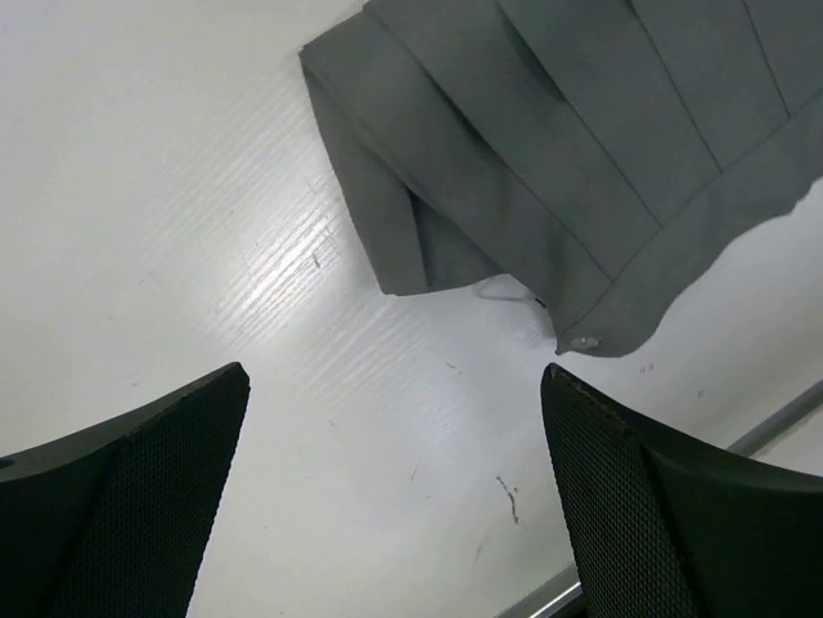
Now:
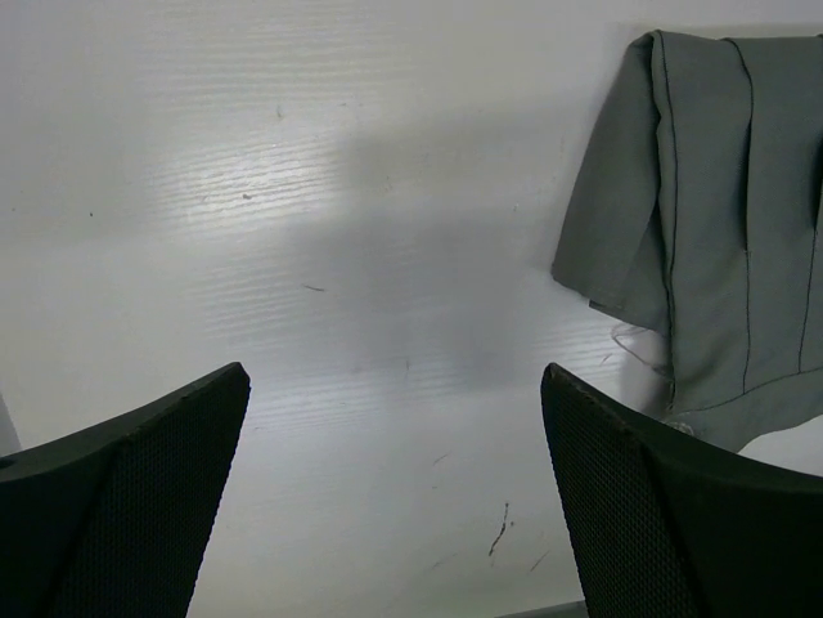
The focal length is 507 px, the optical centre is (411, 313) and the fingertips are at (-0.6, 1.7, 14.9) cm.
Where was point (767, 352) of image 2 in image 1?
[603, 233]
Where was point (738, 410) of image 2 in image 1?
[623, 297]
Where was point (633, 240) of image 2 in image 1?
[405, 222]
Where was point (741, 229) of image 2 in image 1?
[489, 151]
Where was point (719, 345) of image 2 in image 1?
[554, 254]
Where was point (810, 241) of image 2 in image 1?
[569, 110]
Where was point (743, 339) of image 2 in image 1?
[568, 236]
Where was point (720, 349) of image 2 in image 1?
[559, 257]
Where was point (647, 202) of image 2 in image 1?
[393, 182]
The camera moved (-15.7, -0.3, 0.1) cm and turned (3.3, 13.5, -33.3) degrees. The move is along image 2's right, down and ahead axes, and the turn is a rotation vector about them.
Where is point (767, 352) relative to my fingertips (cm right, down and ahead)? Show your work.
Match in image 1: (603, 233)
Lens distortion: small
Without the rotation = (603, 233) rotated by (-3.3, -13.5, 33.3) degrees = (485, 343)
Shift in x = 485 - 767 = -282 px
Pixels from centre = 485 - 411 = 74 px
Depth = (focal length × move right - pixels from centre × move ahead) / shift = (507 × (-15.7) - 74 × 0.1) / (-282) = (-7959.9 - 7.4) / (-282) = -7967.3 / (-282) = 28.3 cm
Right of the camera ≈ 20.1 cm
Down from the camera ≈ 2.2 cm
From the fingertips = (right, down, depth) - fingertips = (20.1, 2.2, 28.3) - (-0.6, 1.7, 14.9) = (20.7, 0.5, 13.4) cm
Would closing now pinch that exact spot? no
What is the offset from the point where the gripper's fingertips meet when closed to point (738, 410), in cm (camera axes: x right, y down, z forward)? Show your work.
Match in image 1: (623, 297)
Lens distortion: small
Without the rotation = (623, 297) rotated by (-3.3, -13.5, 33.3) degrees = (468, 404)
Shift in x = 468 - 738 = -270 px
Pixels from centre = 468 - 411 = 57 px
Depth = (focal length × move right - pixels from centre × move ahead) / shift = (507 × (-15.7) - 57 × 0.1) / (-270) = (-7959.9 - 5.7) / (-270) = -7965.6 / (-270) = 29.5 cm
Right of the camera ≈ 19.3 cm
Down from the camera ≈ 5.7 cm
From the fingertips = (right, down, depth) - fingertips = (19.3, 5.7, 29.5) - (-0.6, 1.7, 14.9) = (19.9, 4.0, 14.6) cm
Would closing now pinch that exact spot? no
